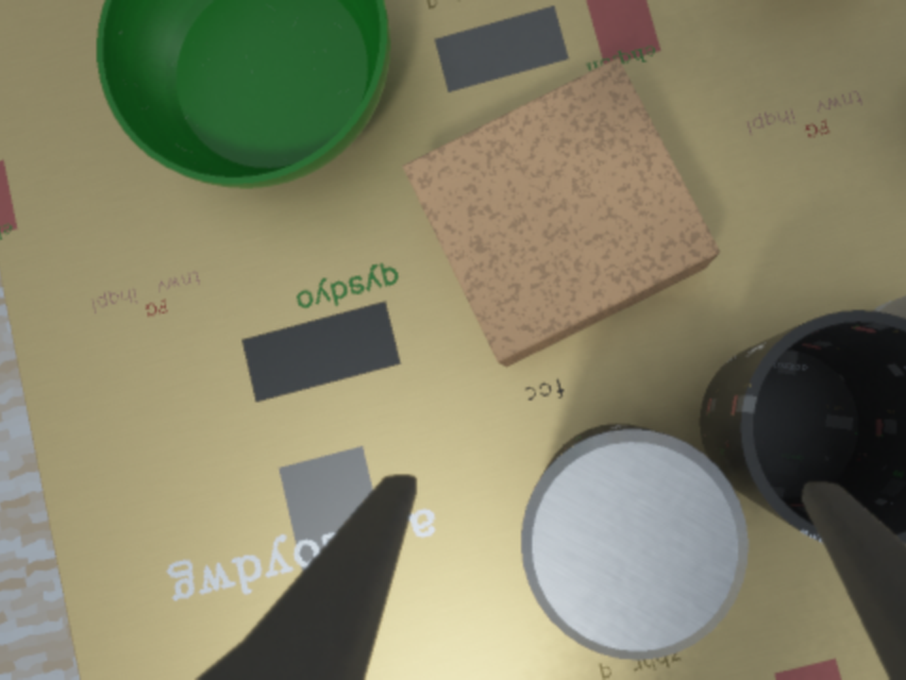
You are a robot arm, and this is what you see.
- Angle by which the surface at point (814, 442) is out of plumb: 90°
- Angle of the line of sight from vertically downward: 10°
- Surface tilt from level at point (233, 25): 0°
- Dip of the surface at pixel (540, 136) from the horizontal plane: 0°
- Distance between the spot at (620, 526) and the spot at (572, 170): 154 mm
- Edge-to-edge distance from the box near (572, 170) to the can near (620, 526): 42 mm
